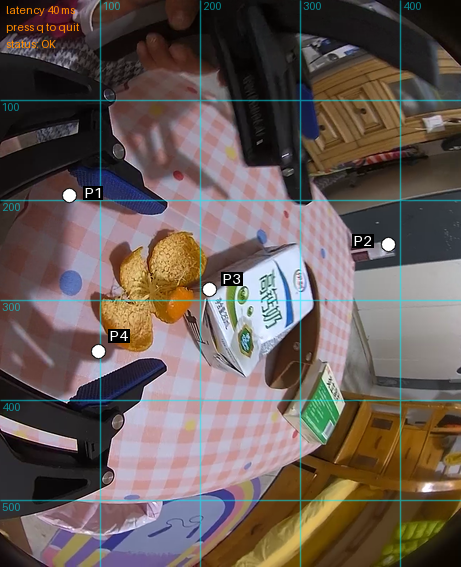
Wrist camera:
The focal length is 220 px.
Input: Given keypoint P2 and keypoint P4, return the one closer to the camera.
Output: Keypoint P4
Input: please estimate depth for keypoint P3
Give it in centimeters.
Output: 12.6 centimeters
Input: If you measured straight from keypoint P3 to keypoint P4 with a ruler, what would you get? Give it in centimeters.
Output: 7.9 centimeters
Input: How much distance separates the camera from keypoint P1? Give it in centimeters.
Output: 10.7 centimeters
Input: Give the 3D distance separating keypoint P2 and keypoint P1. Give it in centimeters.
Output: 45.9 centimeters
